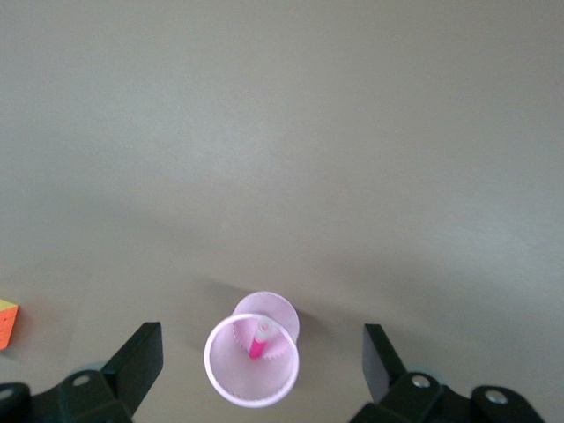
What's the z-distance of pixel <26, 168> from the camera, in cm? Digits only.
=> 43.5
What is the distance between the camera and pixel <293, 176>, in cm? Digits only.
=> 40.4
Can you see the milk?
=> nope
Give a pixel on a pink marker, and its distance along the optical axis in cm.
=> <260, 340>, 32.2 cm
